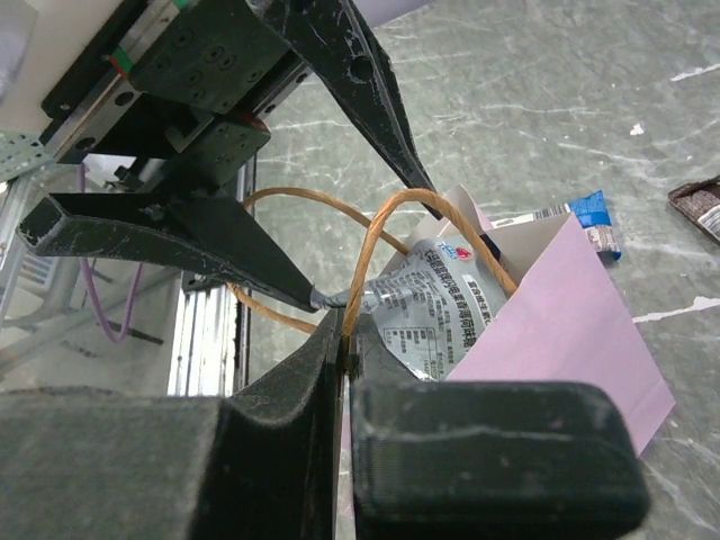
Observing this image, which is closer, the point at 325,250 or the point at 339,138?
the point at 325,250

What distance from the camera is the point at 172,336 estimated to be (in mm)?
547

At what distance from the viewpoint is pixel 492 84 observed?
0.51 metres

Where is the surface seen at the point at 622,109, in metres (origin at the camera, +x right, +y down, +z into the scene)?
(0.251, -0.155, 0.433)

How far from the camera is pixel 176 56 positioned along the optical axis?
12.3cm

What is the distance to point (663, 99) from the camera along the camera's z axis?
1.383 feet

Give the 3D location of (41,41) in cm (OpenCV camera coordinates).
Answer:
(-8.0, -5.5, 10.7)

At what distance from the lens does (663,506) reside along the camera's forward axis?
29.6 centimetres

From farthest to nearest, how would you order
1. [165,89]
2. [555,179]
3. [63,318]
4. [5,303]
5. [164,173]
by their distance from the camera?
[5,303] → [63,318] → [555,179] → [164,173] → [165,89]

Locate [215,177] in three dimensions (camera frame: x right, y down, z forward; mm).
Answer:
(-68, -40, 196)

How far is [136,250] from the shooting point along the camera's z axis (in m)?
0.16

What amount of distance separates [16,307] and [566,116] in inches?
36.65

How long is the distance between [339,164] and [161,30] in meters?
0.44

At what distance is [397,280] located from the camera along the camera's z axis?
0.21 metres

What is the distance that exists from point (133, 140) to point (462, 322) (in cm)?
15.5

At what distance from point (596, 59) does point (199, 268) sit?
18.99 inches

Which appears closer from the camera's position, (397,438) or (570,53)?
(397,438)

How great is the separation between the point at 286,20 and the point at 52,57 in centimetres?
6.1

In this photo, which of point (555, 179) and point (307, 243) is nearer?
point (555, 179)

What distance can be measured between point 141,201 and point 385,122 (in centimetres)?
9.4

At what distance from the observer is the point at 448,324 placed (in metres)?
0.21

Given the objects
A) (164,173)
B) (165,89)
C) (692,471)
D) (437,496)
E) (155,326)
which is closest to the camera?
(437,496)

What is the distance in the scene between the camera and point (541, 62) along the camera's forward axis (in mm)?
497
